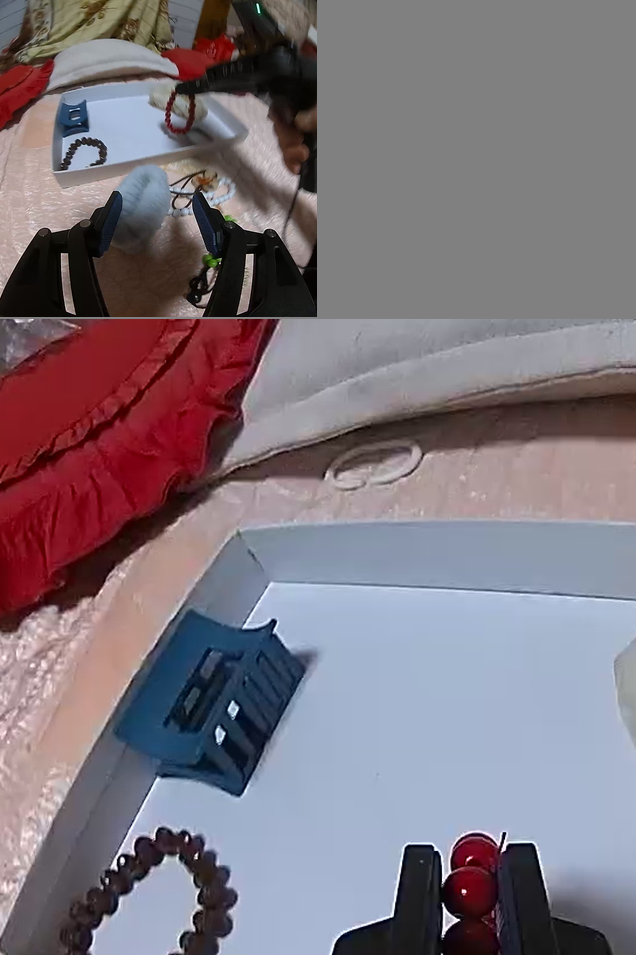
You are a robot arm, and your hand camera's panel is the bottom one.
How much farther away does the point at [429, 491] sit than the point at [191, 922]? (Unit: m) Round it. Digits only.

0.11

What's the as-the-crow-flies distance from the point at [429, 491] to the point at [535, 701]? (Unit: m) Round it. Digits only.

0.14

Estimate the camera's range to the point at [255, 605]. (Unit: m) Round it. Digits only.

0.34

How far does the camera sit from the point at [22, 811]? (Unit: m) Round it. Digits only.

0.31

Distance of the point at [535, 701] from camera < 0.55 meters? Answer yes or no.

Yes

How far is the point at [31, 751] from me, looking through this camera? (Unit: m) Round it. Digits only.

0.33

So how far is the point at [267, 887] from the point at [191, 922]? (Unit: m) Round it. Digits only.

0.03

What's the camera's distance to the point at [267, 887]? (Unit: m) Round it. Digits only.

0.23

